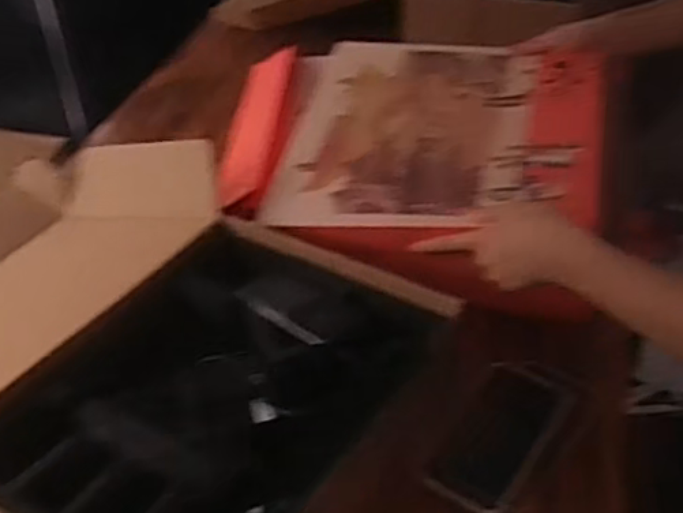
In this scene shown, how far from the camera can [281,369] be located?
65.9 cm

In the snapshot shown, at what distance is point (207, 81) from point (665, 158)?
0.959 meters

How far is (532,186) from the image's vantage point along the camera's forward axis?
0.799 meters

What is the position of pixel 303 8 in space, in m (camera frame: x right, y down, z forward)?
(-0.061, -0.387, 1.294)

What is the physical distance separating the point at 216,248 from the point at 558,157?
34.9cm

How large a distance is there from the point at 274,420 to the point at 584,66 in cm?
61.0

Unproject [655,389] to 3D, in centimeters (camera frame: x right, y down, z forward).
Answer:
(38.4, 16.4, 97.9)

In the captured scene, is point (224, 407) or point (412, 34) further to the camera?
point (412, 34)

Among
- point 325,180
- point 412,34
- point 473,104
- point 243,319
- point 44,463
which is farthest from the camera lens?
point 412,34

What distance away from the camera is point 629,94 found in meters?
1.570

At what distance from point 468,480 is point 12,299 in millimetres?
526

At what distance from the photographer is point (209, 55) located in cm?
129.8

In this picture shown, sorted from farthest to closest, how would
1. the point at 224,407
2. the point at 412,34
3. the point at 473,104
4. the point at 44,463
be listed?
the point at 412,34
the point at 473,104
the point at 224,407
the point at 44,463

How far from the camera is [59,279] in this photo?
876mm

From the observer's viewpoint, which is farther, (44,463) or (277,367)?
(277,367)

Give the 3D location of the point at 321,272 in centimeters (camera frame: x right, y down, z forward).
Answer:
(-1.9, 1.5, 73.0)

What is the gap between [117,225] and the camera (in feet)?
2.996

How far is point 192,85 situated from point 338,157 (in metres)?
0.450

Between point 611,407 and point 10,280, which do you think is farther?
point 10,280

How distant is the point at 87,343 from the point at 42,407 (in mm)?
76

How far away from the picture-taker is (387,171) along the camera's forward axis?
84.4 centimetres

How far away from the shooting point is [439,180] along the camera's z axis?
819 mm

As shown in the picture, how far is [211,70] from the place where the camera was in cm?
126.1
